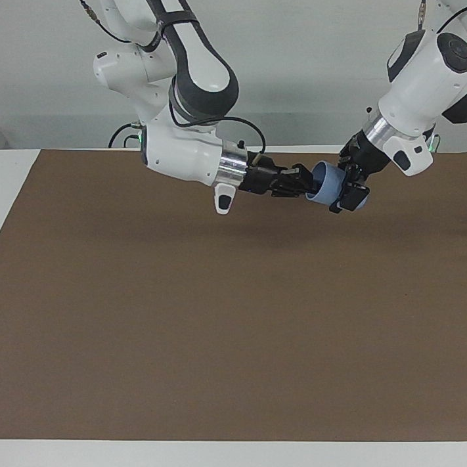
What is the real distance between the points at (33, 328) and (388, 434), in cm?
79.2
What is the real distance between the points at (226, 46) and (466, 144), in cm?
130.9
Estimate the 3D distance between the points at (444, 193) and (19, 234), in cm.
115.2
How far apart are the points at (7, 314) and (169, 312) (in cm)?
36.5
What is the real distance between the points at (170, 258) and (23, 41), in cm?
121.0
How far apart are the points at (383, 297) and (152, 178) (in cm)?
72.6
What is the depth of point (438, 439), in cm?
78.5
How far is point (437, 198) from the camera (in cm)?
113.5
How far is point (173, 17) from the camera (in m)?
0.643
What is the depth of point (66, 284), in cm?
96.6
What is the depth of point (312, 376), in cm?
85.4
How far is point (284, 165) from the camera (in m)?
1.211
